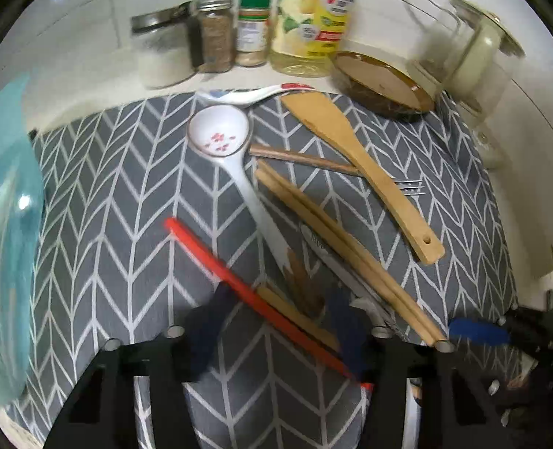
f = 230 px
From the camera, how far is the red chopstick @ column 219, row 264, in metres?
From the viewpoint of this photo, the red chopstick @ column 219, row 264 is 0.127 metres away.

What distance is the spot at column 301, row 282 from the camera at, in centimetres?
The estimated depth of the spot at column 301, row 282 from the camera is 12.7 centimetres.

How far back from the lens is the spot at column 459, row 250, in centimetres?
Looking through the camera, the spot at column 459, row 250 is about 15.5 centimetres away.

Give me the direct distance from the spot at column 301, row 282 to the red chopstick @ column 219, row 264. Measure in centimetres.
distance from the spot at column 301, row 282 to the red chopstick @ column 219, row 264 is roughly 4.8 centimetres

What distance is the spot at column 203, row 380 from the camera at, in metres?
The depth of the spot at column 203, row 380 is 0.098 metres.

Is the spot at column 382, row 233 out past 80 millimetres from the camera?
Yes

